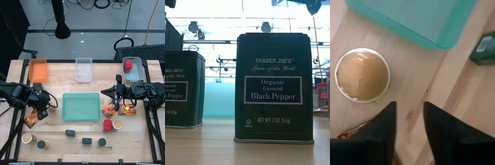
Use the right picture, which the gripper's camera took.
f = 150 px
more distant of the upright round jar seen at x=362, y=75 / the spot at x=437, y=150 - the upright round jar seen at x=362, y=75
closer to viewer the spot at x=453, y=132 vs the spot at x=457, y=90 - the spot at x=453, y=132
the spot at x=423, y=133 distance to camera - 291mm
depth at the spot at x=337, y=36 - 238mm
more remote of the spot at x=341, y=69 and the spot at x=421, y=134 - the spot at x=421, y=134
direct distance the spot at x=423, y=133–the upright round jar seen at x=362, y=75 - 160mm
